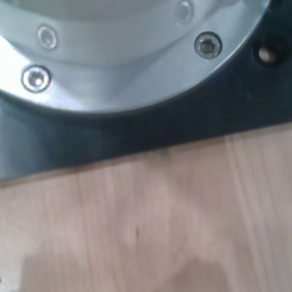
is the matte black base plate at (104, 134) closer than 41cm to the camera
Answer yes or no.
yes
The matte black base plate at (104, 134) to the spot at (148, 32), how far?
3.6cm
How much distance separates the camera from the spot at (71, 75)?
16.8cm
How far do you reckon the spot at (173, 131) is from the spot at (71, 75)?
3.7cm
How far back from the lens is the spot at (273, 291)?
17.5cm
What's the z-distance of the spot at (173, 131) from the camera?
17.8cm
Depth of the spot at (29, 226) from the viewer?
17.8cm
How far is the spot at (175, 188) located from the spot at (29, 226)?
4.9cm
